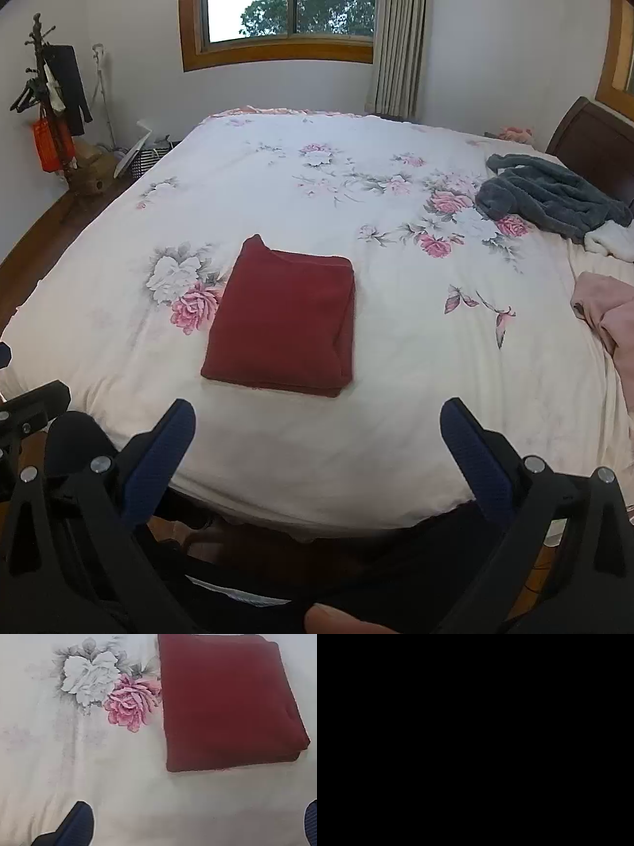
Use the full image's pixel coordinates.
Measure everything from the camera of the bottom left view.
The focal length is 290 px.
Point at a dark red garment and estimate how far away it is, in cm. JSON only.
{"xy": [227, 699], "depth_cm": 48.9}
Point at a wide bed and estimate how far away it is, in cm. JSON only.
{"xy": [19, 732], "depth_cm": 46.8}
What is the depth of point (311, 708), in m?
0.54
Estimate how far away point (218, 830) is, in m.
0.41
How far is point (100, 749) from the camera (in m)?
0.46
